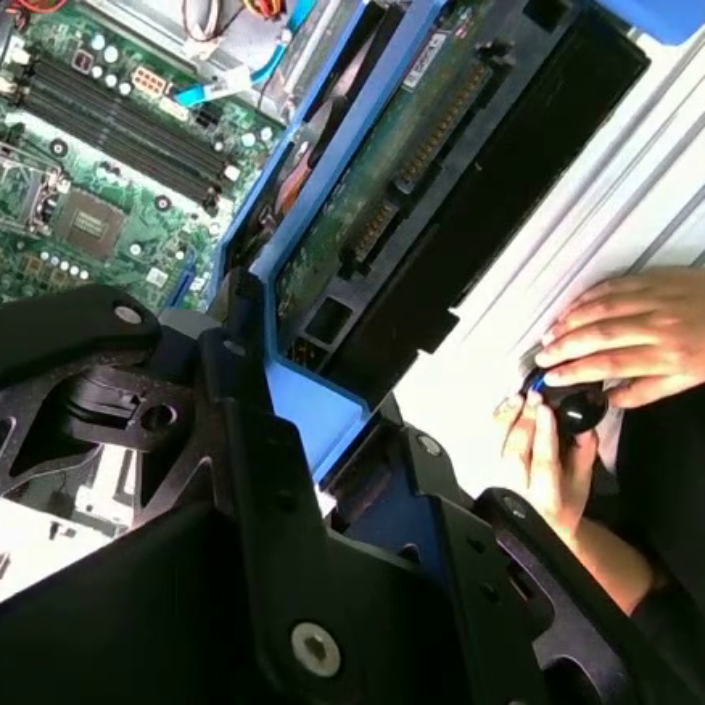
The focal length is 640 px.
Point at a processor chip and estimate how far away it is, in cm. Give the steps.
Position in the image: (90, 224)
Edge pixels: (62, 211), (118, 239)
Size in pixels = √((118 − 62)² + (239 − 211)²) = 63 px
Physical size ≈ 4.1 cm
Depth = focal length × physical size / size in pixels = 640 × 4.1 / 63 = 41.7 cm
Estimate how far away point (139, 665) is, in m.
0.063
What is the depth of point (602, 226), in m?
0.464
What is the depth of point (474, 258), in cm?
12.1
